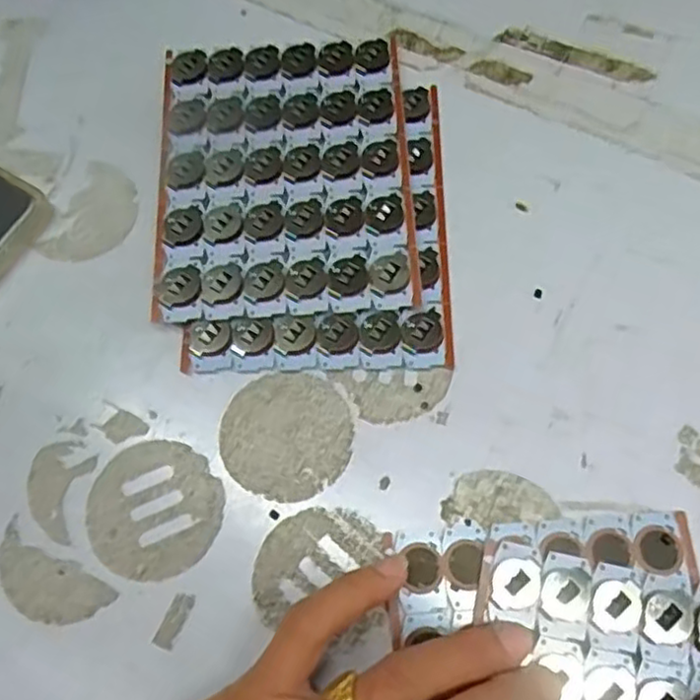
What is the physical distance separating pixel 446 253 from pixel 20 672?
0.241 m

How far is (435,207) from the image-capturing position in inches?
12.51

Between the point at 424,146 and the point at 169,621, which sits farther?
the point at 424,146

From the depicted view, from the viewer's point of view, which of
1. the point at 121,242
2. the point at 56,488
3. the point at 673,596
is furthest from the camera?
the point at 121,242

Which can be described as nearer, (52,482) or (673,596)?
(673,596)

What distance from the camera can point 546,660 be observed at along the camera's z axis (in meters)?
0.243

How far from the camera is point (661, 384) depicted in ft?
0.941

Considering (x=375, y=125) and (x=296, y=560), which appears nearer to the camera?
(x=296, y=560)

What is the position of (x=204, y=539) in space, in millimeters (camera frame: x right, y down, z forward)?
(-58, 75, 270)

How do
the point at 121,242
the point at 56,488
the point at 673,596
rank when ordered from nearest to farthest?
the point at 673,596
the point at 56,488
the point at 121,242

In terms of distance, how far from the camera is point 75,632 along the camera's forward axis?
10.24 inches

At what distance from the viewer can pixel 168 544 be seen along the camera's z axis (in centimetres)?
27.0

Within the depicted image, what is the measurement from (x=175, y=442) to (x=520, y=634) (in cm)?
15.3

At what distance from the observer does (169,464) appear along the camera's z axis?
28.1 centimetres

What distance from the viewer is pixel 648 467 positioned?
27.4cm

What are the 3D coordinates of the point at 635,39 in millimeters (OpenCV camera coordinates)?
(149, -162, 356)

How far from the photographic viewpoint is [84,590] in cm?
26.6

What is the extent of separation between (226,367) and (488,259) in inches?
4.99

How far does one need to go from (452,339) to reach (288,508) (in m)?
0.099

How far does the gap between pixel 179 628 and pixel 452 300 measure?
17.4 cm

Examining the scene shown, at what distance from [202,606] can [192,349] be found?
10.4cm

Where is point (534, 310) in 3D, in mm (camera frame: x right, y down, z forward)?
(82, -18, 301)

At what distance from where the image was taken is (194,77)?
0.341 metres
